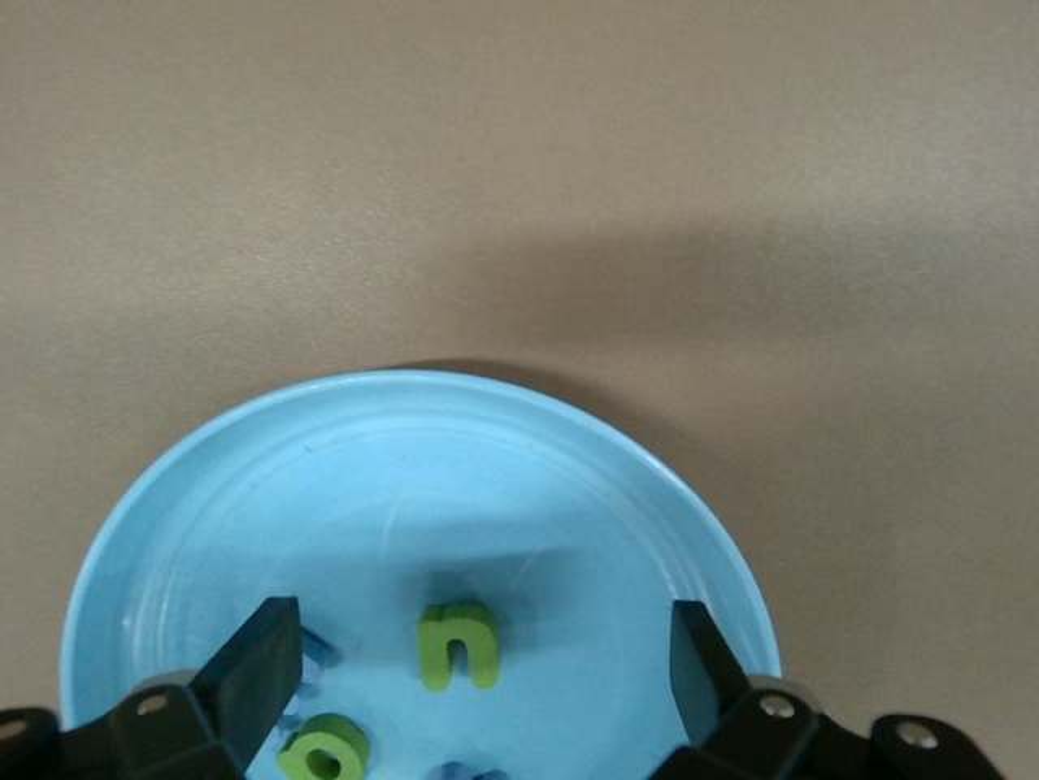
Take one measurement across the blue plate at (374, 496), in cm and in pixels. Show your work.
Real span ~ 17.6 cm
Edges: (80, 575), (750, 575)
Span in pixels = 750 - 80 = 670 px
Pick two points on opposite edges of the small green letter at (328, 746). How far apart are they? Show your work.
Real span ~ 2.6 cm
Edges: (284, 746), (369, 746)
Span in pixels = 369 - 284 = 85 px
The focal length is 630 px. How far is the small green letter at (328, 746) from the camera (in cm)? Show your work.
Distance = focal length * real span / span in pixels = 630 * 2.6 / 85 = 19.3 cm
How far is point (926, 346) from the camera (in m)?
0.18
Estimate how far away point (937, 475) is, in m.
0.19
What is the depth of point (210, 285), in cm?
17.9
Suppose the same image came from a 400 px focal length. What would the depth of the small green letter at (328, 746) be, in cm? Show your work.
Distance = focal length * real span / span in pixels = 400 * 2.6 / 85 = 12.2 cm
